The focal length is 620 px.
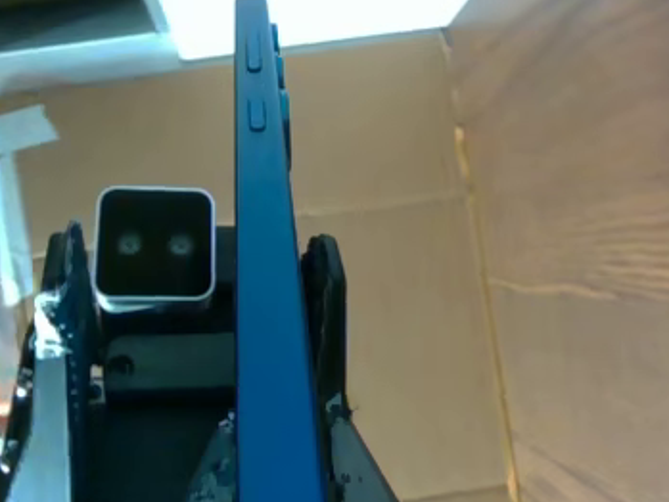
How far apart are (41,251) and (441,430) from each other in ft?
1.867

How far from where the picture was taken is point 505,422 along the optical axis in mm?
825

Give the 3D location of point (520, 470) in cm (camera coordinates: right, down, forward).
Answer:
(22.8, 27.2, 79.7)

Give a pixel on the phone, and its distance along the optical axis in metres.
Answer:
(278, 288), 0.081 metres

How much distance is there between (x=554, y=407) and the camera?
68.1 cm

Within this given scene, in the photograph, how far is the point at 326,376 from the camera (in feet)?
0.423

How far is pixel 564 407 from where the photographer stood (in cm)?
66.1

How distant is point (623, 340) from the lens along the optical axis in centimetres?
53.9

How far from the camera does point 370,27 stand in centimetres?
79.8

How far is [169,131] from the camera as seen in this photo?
79.7 cm

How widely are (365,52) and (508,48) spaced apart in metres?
0.221

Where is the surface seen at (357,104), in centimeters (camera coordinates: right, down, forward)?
(2.8, -19.3, 82.6)

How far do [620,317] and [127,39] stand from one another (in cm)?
65.8

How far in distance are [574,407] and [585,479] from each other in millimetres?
73

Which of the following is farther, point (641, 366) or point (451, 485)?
point (451, 485)

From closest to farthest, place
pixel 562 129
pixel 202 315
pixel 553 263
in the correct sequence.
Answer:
1. pixel 202 315
2. pixel 562 129
3. pixel 553 263

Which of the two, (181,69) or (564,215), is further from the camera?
(181,69)

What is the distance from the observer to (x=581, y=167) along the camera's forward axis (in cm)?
56.3
